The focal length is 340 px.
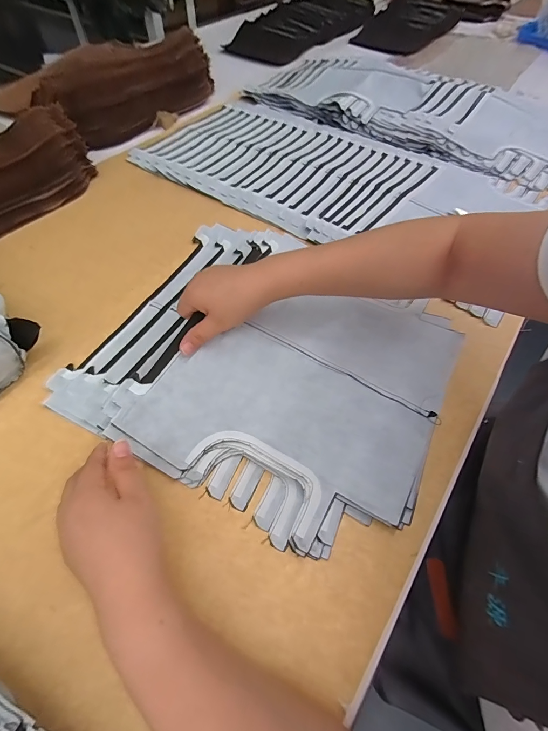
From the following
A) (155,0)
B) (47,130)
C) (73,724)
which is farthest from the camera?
(155,0)

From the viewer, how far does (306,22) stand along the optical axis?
1.083 meters

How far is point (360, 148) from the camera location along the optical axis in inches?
28.35

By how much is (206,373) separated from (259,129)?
26.42 inches

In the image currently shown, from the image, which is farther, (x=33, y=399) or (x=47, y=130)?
(x=47, y=130)

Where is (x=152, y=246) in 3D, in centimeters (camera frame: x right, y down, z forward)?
(-19.1, -18.7, 54.1)

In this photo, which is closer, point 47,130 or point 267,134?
point 47,130

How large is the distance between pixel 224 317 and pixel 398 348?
21.4cm

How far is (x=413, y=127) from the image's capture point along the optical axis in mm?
719

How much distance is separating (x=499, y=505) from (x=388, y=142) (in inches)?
29.67

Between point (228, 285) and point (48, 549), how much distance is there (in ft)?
0.972

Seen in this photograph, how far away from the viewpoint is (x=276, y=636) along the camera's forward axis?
0.884ft

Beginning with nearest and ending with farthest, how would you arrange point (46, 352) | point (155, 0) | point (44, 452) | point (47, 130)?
1. point (44, 452)
2. point (46, 352)
3. point (47, 130)
4. point (155, 0)

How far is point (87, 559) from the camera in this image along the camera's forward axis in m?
0.237

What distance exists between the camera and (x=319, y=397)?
0.374 metres

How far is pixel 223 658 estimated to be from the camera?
22.6 cm

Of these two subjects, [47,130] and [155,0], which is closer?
[47,130]

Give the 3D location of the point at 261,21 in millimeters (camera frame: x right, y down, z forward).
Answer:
(-39, -1106, 1109)

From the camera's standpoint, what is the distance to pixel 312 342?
1.337ft

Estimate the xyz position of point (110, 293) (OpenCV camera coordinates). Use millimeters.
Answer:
(-226, -100, 477)

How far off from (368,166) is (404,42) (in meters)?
0.770

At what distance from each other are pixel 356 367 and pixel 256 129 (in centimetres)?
67.2

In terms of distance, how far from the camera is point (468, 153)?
2.223ft
